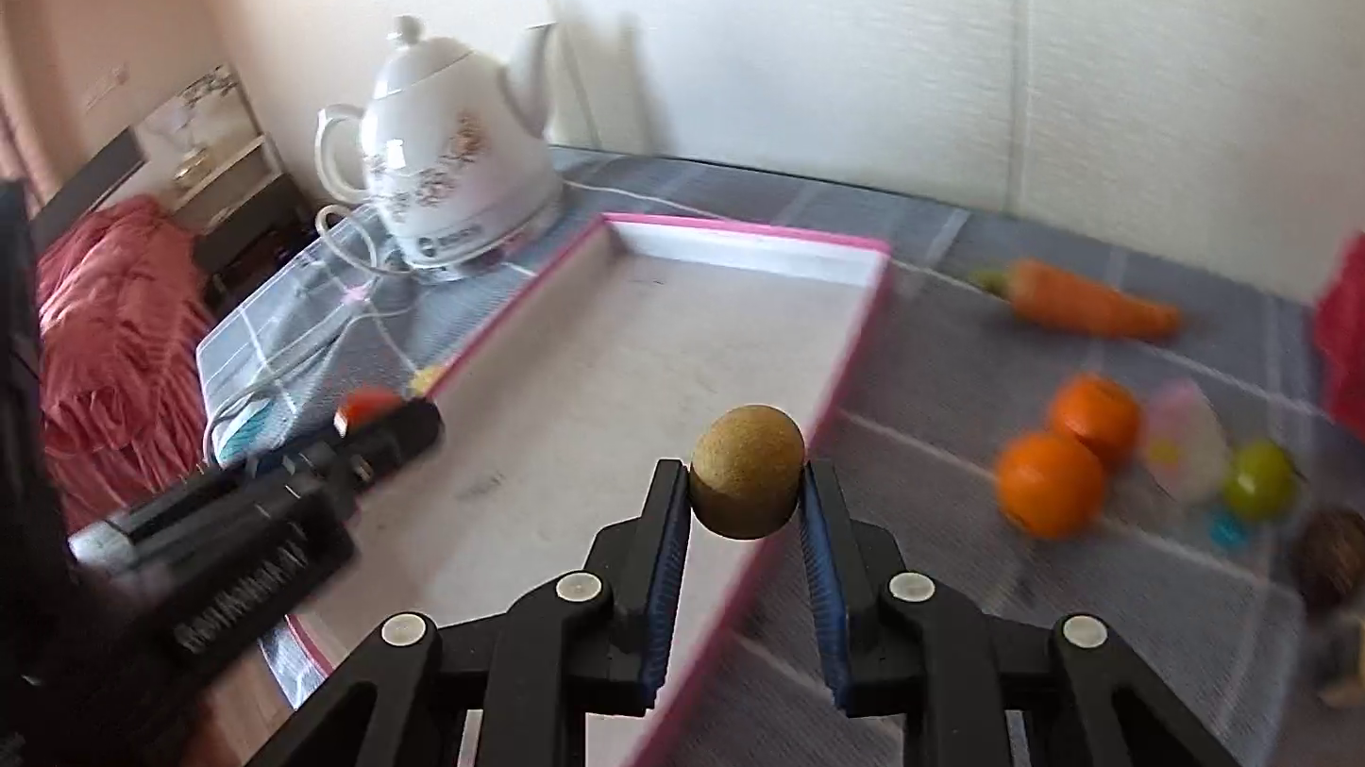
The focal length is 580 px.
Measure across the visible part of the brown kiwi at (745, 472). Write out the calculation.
Actual size: about 2.8 cm
Edges: (733, 539), (759, 405)
Apparent size = sqrt((759 - 733)^2 + (539 - 405)^2) = 136 px
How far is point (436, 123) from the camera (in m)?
0.342
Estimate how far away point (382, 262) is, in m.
0.440
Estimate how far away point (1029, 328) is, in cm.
26.3
